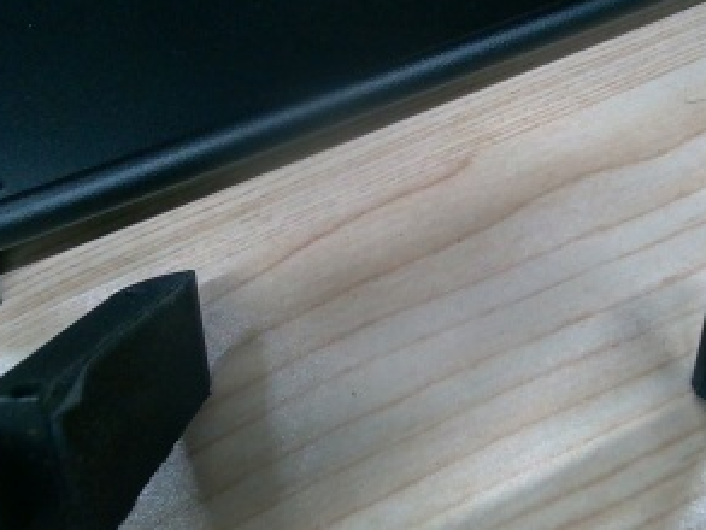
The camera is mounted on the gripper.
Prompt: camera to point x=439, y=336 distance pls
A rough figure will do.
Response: That's 110 mm.

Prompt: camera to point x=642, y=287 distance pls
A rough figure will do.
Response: That's 110 mm.

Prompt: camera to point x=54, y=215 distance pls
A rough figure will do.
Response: That's 113 mm.

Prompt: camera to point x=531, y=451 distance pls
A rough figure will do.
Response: That's 98 mm.

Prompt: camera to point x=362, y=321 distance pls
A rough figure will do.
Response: That's 113 mm.

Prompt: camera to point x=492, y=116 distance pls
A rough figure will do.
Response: That's 134 mm.

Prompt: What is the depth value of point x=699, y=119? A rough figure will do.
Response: I'd say 127 mm.

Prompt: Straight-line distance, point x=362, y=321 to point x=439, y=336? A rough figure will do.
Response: Just about 17 mm.

